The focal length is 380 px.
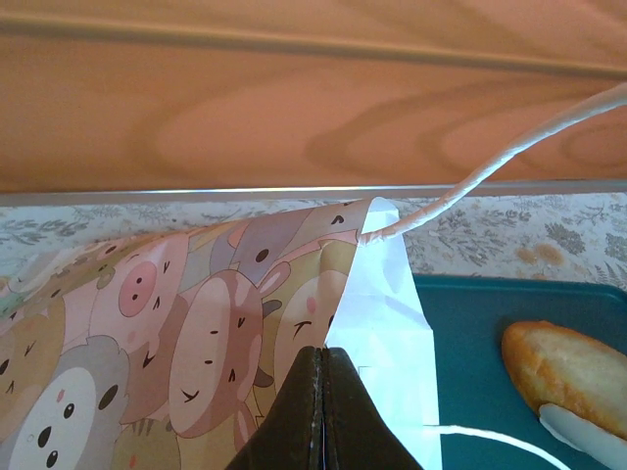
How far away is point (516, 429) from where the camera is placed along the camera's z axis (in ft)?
1.14

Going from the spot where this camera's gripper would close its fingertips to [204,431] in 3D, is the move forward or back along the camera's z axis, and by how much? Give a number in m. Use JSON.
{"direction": "forward", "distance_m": 0.025}

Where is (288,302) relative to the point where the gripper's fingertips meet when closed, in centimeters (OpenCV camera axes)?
(-1.0, -1.0, 3.6)

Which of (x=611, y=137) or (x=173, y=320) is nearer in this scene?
(x=173, y=320)

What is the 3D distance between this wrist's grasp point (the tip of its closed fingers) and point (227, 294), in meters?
0.07

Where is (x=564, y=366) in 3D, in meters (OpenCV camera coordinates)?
(0.228, 0.121, 0.344)

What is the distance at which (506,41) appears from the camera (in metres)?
0.47

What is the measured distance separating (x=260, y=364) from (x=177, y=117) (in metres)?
0.39

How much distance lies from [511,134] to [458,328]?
1.124 feet

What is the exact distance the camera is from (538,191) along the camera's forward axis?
640 mm

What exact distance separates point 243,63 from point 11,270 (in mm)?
315

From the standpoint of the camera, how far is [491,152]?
601 millimetres

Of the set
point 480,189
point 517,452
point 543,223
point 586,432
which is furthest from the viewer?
point 480,189

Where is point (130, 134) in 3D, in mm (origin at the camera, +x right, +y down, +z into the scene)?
(-213, -115, 441)

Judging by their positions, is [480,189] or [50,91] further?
[480,189]

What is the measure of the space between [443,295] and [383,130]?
0.23 m

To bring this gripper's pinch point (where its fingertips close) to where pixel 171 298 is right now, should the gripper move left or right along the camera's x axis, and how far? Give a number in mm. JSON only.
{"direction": "left", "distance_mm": 65}

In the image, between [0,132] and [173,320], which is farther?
[0,132]

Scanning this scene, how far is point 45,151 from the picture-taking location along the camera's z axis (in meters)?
0.43

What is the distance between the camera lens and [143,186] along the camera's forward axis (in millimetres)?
497

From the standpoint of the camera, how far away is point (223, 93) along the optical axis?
43.2 cm

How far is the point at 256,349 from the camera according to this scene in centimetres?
12.9

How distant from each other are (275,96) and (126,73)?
16.0 centimetres

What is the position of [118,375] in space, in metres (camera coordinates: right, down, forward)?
(-0.083, 0.060, 0.159)

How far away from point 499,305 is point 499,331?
3.8 centimetres

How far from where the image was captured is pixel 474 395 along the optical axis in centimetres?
36.3

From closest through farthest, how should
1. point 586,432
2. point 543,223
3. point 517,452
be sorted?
1. point 586,432
2. point 517,452
3. point 543,223
